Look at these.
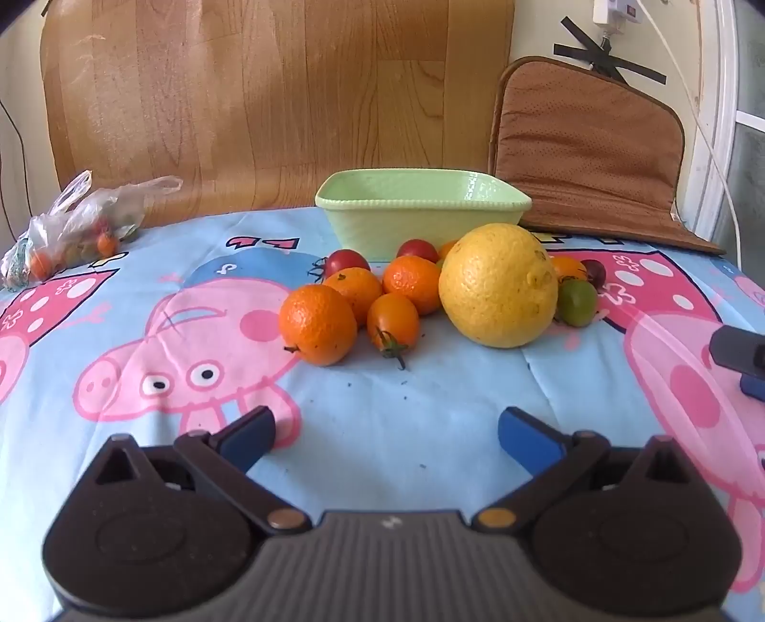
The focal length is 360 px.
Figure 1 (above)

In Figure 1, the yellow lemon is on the right.
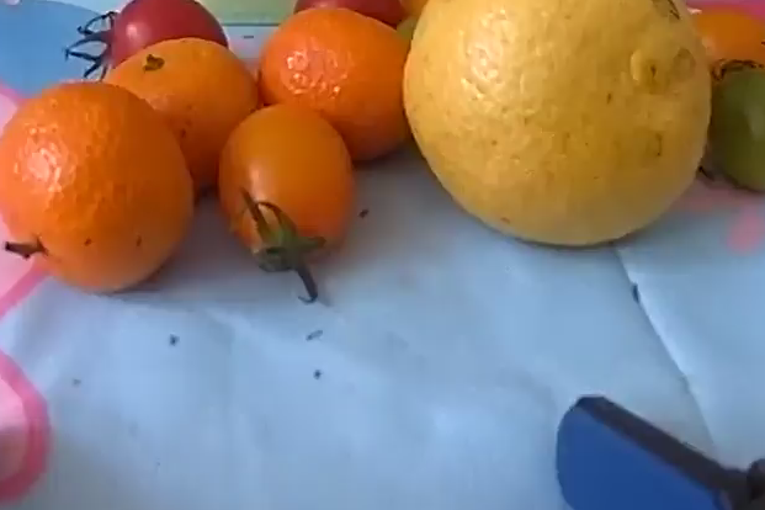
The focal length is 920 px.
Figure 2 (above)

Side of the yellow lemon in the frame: right.
